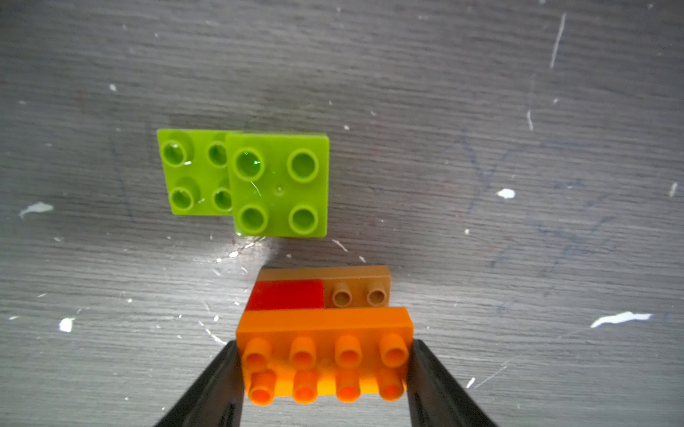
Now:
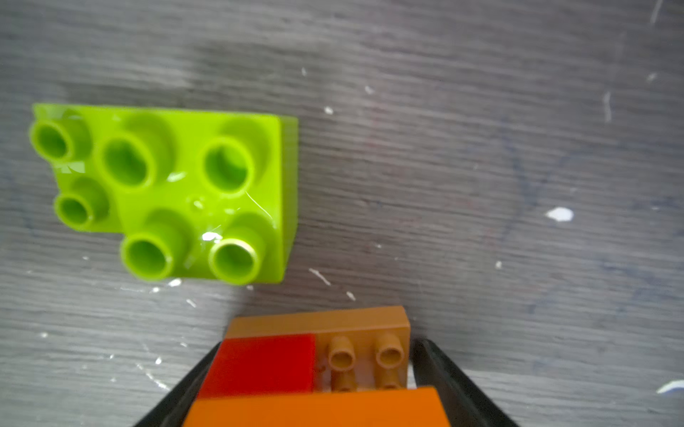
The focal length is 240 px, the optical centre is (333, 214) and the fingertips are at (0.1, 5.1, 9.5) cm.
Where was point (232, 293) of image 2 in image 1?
[275, 261]
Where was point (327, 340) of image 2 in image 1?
[332, 284]
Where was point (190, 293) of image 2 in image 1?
[244, 262]
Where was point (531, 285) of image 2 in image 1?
[491, 246]
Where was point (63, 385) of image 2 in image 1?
[139, 342]
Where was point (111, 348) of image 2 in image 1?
[180, 309]
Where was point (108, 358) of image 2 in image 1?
[177, 318]
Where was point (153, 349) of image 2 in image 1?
[213, 308]
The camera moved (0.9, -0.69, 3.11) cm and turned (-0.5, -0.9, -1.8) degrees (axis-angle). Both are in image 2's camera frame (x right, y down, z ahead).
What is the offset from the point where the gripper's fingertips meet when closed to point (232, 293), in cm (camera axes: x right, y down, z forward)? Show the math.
Match in image 1: (275, 261)
Lens distortion: small
Without the rotation = (275, 261) rotated by (0.5, 0.9, 1.8) degrees = (278, 257)
Shift in x = 278 - 232 = 46 px
Pixels from centre = 278 - 333 = -55 px
Depth = (focal length * move right - pixels from centre * move ahead) / shift = (240 * 0.9 - (-55) * 3.11) / 46 = (216 - (-171.05)) / 46 = 387.05 / 46 = 8.4 cm
Right of the camera: about -3.5 cm
Down from the camera: about 2.6 cm
From the fingertips = (right, down, depth) - fingertips = (-3.5, 2.6, 8.4) - (0.1, 5.1, 9.5) = (-3.6, -2.5, -1.1) cm
If I closed now, would that point be between the fingertips? no
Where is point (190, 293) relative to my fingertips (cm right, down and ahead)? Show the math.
Match in image 1: (244, 262)
Lens distortion: small
Without the rotation = (244, 262) rotated by (0.5, 0.9, 1.8) degrees = (247, 257)
Shift in x = 247 - 190 = 57 px
Pixels from centre = 247 - 333 = -86 px
Depth = (focal length * move right - pixels from centre * move ahead) / shift = (240 * 0.9 - (-86) * 3.11) / 57 = (216 - (-267.46)) / 57 = 483.46 / 57 = 8.5 cm
Right of the camera: about -5.0 cm
Down from the camera: about 2.6 cm
From the fingertips = (right, down, depth) - fingertips = (-5.0, 2.6, 8.5) - (0.1, 5.1, 9.5) = (-5.1, -2.5, -1.0) cm
If I closed now, would that point be between the fingertips? no
